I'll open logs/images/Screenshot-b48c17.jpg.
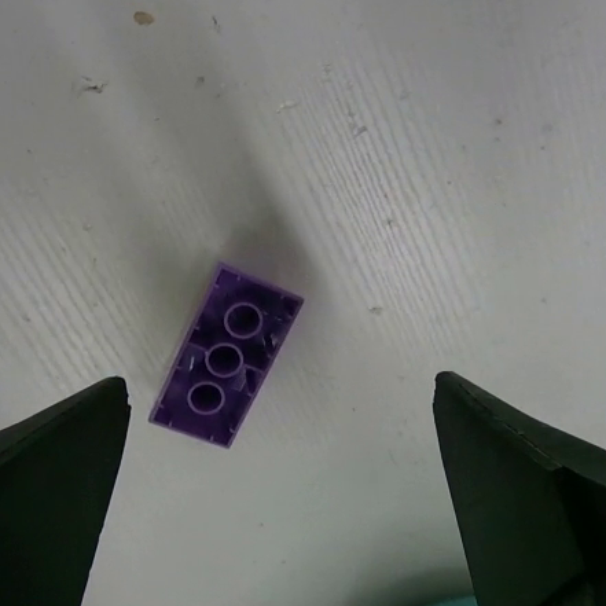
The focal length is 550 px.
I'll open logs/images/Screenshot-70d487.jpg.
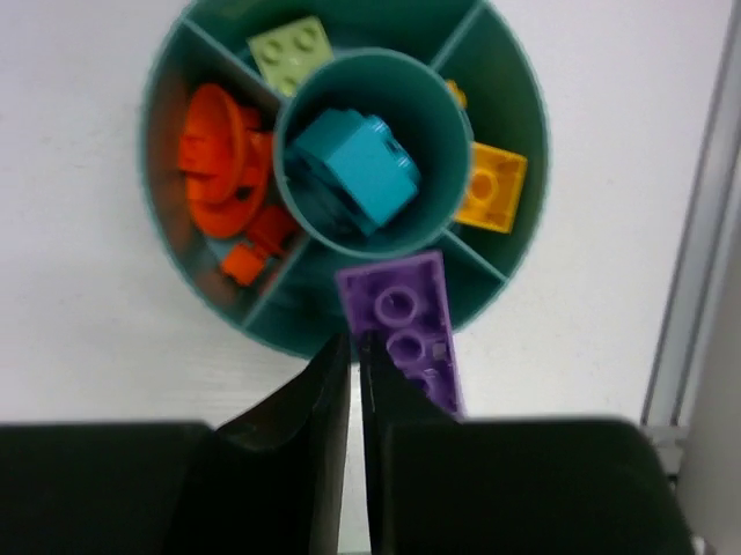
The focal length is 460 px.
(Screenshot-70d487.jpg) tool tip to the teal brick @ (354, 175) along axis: 0.04 metres
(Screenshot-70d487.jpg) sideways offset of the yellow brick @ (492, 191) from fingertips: right by 0.06 metres
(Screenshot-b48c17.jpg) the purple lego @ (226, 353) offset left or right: left by 0.02 metres
